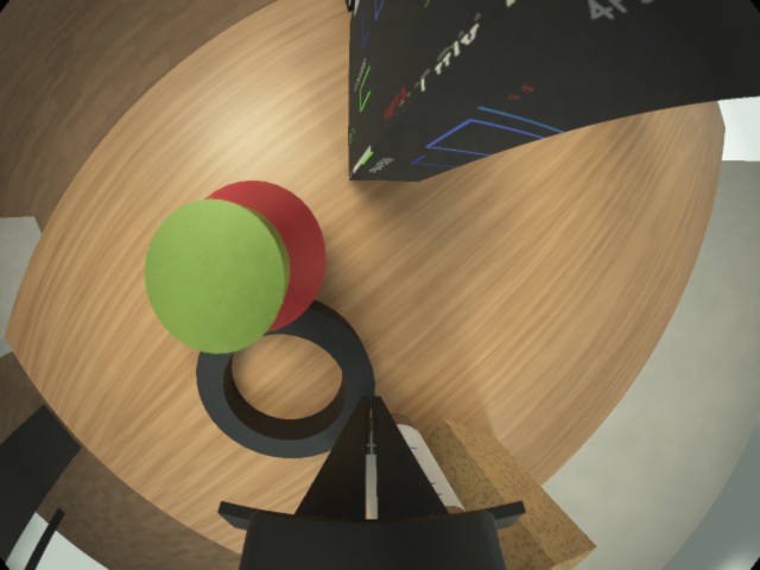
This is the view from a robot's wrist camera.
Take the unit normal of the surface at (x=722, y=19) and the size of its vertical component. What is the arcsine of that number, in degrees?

0 deg

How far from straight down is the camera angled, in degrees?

17 deg

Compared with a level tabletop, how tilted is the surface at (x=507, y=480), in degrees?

90 deg

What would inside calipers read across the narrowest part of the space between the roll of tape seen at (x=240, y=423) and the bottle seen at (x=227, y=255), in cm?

0.6 cm

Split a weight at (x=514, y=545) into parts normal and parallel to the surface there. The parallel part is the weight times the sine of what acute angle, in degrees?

90 deg

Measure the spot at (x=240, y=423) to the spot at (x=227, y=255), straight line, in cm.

15.4 cm

